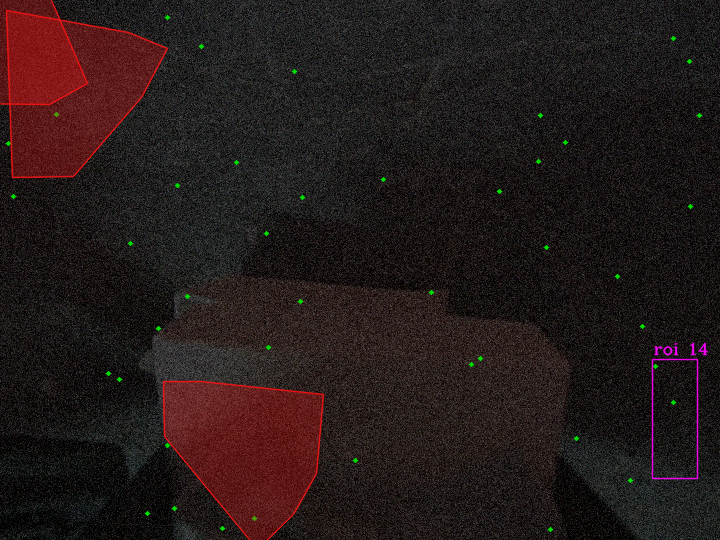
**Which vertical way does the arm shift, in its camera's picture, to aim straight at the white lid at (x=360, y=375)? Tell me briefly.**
Needs to go up.

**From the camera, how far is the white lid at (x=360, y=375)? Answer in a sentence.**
It's 7.8 centimetres away.

